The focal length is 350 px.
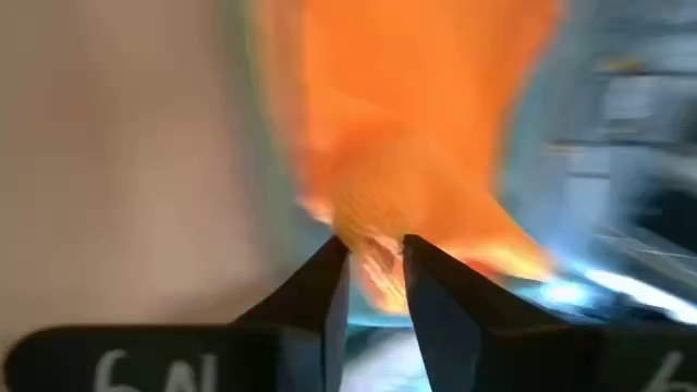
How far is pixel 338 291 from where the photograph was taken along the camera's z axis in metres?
0.07

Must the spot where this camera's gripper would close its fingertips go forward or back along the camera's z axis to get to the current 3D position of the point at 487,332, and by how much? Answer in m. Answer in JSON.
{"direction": "back", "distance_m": 0.050}

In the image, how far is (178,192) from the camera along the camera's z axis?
19.2cm

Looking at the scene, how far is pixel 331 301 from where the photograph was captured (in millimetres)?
66

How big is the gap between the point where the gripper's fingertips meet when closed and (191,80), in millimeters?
136

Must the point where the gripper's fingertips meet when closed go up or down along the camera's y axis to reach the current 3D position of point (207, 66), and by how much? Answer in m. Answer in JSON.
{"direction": "up", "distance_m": 0.085}

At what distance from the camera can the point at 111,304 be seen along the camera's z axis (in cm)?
19.2

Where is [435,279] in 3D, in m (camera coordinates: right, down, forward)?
(0.020, 0.018, 0.080)

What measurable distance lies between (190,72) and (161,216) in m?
0.08

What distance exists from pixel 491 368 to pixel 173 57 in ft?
0.59

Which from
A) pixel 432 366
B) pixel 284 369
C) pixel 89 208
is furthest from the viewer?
pixel 89 208

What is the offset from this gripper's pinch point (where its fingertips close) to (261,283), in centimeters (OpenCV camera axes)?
(-7.1, 4.2, 13.9)

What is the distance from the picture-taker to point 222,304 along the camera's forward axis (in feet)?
0.77

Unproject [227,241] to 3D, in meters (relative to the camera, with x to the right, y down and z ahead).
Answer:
(-0.075, 0.027, 0.221)

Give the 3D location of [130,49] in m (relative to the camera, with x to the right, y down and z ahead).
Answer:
(-0.097, -0.066, 0.157)

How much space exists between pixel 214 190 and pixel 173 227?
0.03 metres

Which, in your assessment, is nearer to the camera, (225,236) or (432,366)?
(432,366)

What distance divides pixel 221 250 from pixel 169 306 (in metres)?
0.04

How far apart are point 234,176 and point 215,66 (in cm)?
6.2

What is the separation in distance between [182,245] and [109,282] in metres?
0.04

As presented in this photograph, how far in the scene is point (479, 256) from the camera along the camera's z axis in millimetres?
170

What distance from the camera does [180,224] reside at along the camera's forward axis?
0.654ft

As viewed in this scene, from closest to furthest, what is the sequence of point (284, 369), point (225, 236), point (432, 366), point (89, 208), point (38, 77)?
point (284, 369)
point (432, 366)
point (38, 77)
point (89, 208)
point (225, 236)

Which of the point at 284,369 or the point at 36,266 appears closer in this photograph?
the point at 284,369

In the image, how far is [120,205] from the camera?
177mm

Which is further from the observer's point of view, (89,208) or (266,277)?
(266,277)

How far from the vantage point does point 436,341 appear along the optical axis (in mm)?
88
